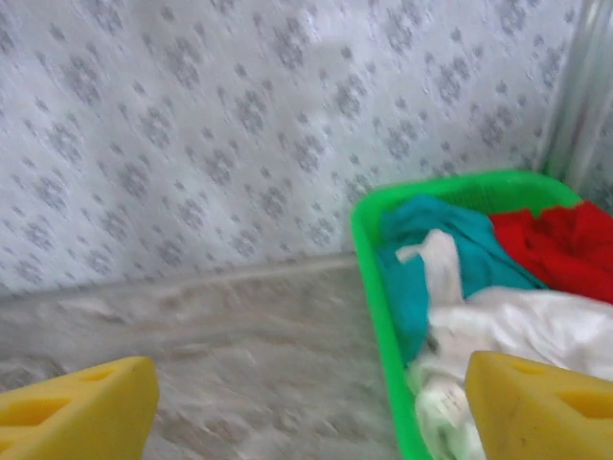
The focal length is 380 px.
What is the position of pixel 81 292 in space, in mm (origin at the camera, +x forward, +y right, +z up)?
(579, -353, -97)

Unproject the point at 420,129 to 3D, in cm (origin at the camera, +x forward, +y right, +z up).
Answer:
(45.1, 13.7, 12.1)

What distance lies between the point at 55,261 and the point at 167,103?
329 mm

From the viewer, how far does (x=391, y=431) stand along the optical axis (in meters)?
0.360

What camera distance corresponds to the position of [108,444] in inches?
2.90

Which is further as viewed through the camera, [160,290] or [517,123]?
[160,290]

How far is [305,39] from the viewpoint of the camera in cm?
38.3

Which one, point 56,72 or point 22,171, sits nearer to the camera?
point 56,72

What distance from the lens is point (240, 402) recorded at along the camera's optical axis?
0.404 m

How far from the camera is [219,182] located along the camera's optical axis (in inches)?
19.15

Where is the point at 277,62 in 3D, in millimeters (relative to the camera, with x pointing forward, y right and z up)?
(396, -32, 178)

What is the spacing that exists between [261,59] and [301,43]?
1.79 inches

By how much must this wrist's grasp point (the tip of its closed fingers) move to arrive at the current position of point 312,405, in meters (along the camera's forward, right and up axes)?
(0.297, 0.004, -0.148)

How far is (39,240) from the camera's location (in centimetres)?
53.7

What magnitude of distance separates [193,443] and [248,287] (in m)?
0.209

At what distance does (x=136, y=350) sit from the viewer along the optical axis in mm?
477

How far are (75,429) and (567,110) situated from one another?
527 millimetres

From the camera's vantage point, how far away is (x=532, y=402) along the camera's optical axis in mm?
68

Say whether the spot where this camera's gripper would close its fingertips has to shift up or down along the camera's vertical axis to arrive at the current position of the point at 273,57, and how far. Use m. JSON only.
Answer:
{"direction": "up", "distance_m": 0.218}

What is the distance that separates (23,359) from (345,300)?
1.426 feet

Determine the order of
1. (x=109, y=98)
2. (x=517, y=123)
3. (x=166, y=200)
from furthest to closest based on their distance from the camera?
(x=166, y=200) > (x=517, y=123) > (x=109, y=98)

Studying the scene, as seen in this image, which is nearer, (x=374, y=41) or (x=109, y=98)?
(x=374, y=41)

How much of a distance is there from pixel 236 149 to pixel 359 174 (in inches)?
6.31

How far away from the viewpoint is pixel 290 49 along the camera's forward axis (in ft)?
1.274

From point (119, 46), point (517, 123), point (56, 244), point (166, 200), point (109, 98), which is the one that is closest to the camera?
point (119, 46)

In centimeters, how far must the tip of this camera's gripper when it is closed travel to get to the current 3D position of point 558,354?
31.2

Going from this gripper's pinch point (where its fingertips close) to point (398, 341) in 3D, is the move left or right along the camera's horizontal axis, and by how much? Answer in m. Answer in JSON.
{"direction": "right", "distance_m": 0.080}
